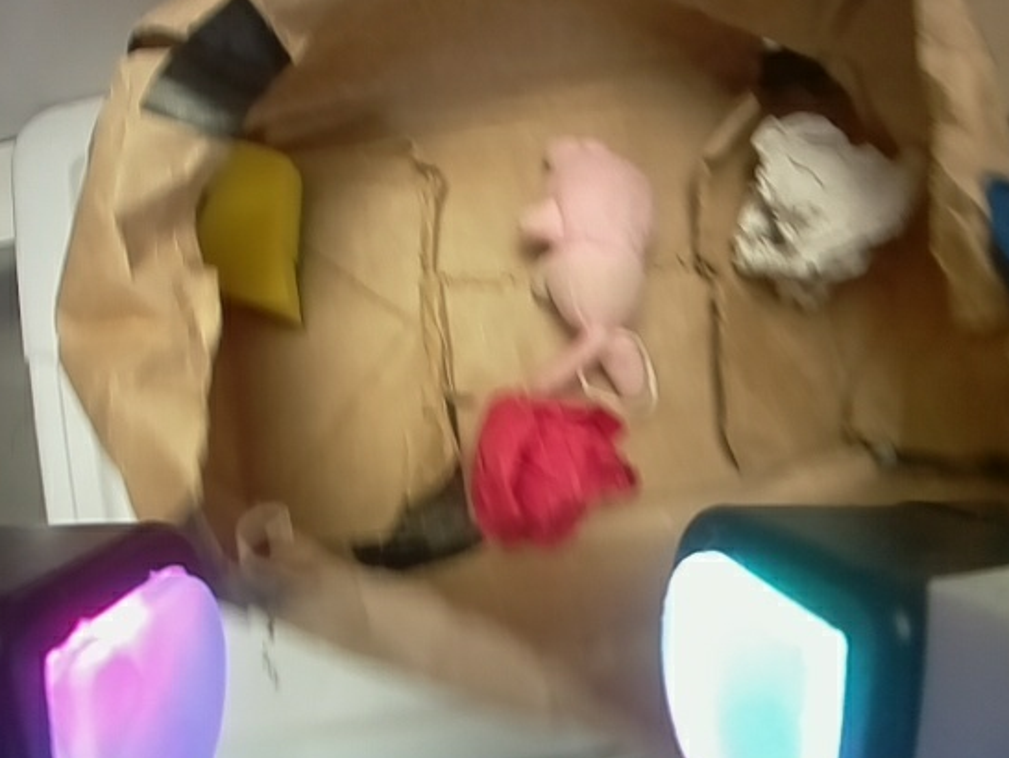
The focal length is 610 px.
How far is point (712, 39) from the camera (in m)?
0.236
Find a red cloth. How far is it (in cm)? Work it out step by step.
Position in the image: (549, 468)
Edges: (543, 546), (566, 400)
Span in the image = sqrt((566 - 543)**2 + (546 - 400)**2) = 148 px
Actual span ~ 4.8 cm
Distance = focal length * actual span / span in the image = 610 * 4.8 / 148 = 19.8 cm
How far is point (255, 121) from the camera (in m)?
0.232
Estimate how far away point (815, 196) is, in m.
0.198
